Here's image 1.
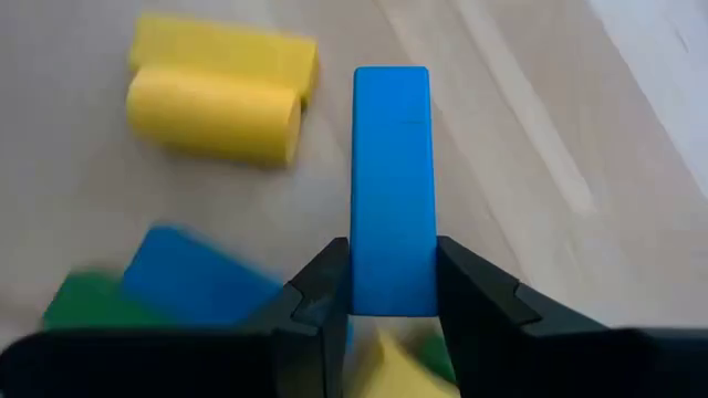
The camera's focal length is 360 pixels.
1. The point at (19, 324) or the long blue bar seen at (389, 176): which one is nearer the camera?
The nearer one is the long blue bar seen at (389, 176).
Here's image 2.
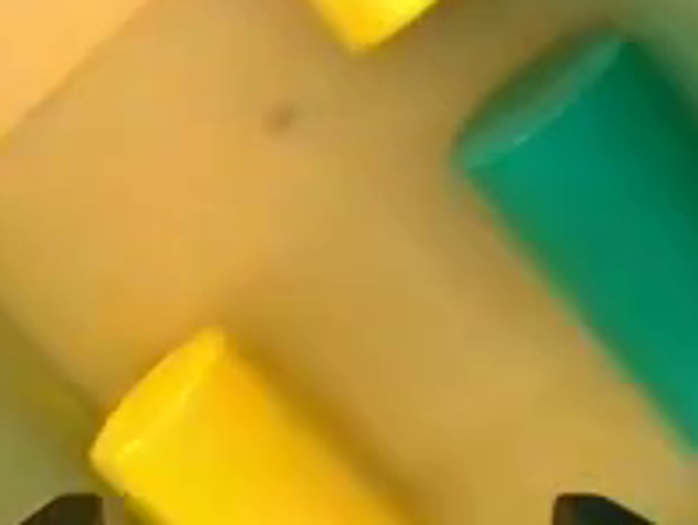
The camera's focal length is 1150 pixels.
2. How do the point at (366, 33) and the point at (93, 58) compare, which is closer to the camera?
The closer one is the point at (366, 33).
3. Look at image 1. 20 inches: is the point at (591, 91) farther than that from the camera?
no
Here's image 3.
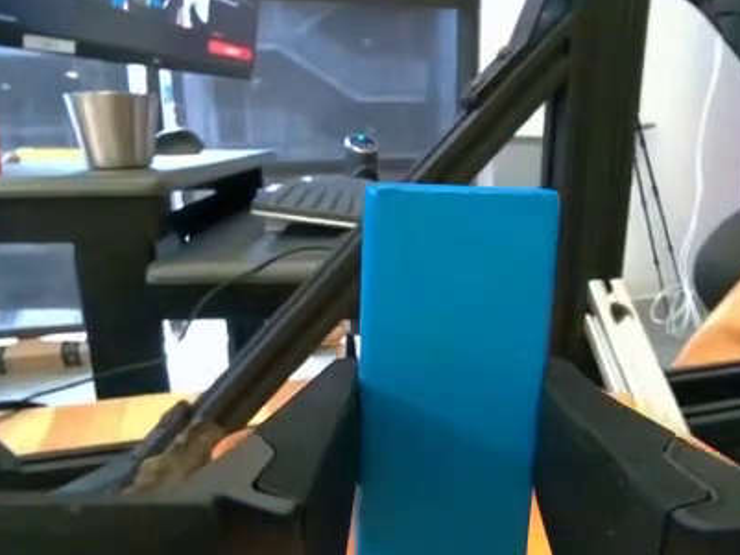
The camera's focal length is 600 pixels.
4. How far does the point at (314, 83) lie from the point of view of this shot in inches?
113.2 inches.
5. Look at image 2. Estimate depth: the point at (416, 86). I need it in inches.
7.4 inches from the camera.
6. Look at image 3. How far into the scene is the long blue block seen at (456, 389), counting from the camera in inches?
The camera is 3.8 inches from the long blue block seen at (456, 389).
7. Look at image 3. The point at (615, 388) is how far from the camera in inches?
Roughly 11.2 inches from the viewpoint.
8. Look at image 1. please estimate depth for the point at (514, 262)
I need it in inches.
6.4 inches, roughly.
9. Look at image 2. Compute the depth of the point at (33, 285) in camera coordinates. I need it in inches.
That's 7.9 inches.
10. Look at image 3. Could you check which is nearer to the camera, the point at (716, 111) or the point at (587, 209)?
It's the point at (587, 209).
